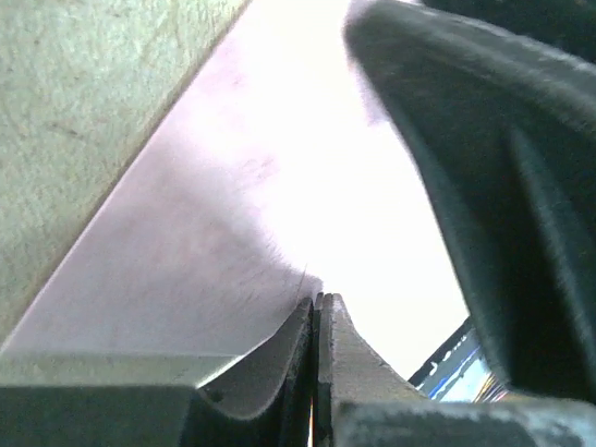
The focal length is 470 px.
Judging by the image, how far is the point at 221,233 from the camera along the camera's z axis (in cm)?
10.2

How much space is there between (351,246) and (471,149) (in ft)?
0.222

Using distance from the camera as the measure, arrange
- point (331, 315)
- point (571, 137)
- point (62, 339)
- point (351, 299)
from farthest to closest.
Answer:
1. point (351, 299)
2. point (331, 315)
3. point (62, 339)
4. point (571, 137)

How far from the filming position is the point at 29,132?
2.54 inches

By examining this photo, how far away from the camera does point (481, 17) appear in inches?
3.64

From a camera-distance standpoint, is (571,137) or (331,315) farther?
(331,315)

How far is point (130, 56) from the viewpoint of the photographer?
6.8cm

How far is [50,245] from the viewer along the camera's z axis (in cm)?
7.6

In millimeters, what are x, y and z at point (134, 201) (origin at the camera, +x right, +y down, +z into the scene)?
(-27, -4, 82)

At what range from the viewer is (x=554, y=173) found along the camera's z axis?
0.234 ft

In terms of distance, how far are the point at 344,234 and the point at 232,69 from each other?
7.0cm

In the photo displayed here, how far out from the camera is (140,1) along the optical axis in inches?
2.53

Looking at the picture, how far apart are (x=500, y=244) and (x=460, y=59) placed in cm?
3.7

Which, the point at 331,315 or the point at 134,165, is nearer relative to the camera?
the point at 134,165

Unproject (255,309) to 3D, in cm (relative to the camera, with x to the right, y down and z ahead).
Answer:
(-1.1, 2.3, 12.8)

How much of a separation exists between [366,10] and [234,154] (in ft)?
0.123

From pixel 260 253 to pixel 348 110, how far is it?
40 mm

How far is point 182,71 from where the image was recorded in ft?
0.243

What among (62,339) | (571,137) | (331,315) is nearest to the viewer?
(571,137)

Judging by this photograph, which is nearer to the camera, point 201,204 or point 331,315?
point 201,204

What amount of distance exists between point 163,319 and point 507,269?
0.073m

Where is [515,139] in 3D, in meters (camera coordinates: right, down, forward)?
(0.036, -0.014, 0.073)

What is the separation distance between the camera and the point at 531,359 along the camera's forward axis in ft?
0.306
